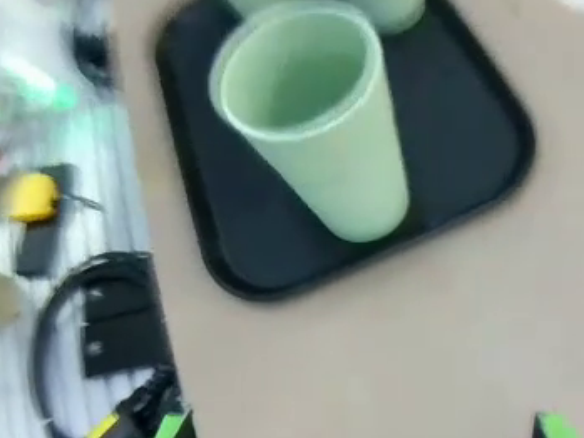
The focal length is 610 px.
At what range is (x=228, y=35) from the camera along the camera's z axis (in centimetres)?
55.9

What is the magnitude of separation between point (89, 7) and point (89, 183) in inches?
12.11

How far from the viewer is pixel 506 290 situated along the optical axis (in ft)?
1.254

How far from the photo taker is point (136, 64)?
590mm

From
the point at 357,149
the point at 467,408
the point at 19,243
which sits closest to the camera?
the point at 357,149

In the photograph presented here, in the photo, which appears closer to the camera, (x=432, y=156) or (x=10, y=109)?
(x=432, y=156)

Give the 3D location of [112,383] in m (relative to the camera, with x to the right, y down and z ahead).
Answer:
(-0.194, 0.173, 0.617)

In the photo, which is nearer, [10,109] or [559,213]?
[559,213]

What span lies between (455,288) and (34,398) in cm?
49.6

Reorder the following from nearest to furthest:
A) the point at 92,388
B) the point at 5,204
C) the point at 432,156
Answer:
the point at 432,156, the point at 92,388, the point at 5,204

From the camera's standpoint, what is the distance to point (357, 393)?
15.24 inches

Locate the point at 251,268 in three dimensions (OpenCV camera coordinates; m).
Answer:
(-0.030, 0.036, 0.449)

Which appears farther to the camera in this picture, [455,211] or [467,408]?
[455,211]

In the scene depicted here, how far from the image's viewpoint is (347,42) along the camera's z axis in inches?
12.89

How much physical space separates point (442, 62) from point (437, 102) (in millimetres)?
40

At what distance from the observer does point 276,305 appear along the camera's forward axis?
0.432 metres

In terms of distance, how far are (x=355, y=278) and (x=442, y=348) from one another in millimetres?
79

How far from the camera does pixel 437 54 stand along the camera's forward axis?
0.472 metres

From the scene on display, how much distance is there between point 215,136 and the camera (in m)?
0.514

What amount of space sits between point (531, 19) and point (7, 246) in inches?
26.84

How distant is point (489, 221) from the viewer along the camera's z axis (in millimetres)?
405

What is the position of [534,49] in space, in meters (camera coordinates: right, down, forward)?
(0.192, -0.140, 0.449)

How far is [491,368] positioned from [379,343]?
77 millimetres
